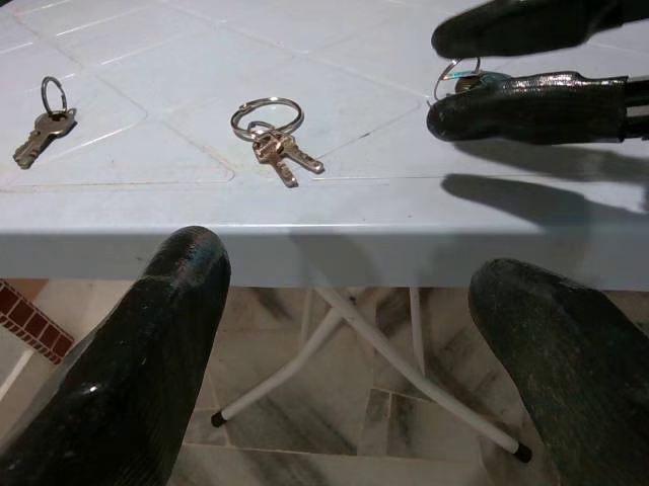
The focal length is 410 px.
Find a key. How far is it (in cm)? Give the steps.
Pixel: (55, 126)
Edges: (15, 159), (70, 109)
Size in the image = √((70 − 15)² + (159 − 109)²) = 74 px
Real size ≈ 4.8 cm
Distance from the camera = focal length × real size / size in the image = 410 × 4.8 / 74 = 26.6 cm
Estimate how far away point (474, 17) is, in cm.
14.9
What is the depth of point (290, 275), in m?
0.19
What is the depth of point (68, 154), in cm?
24.0
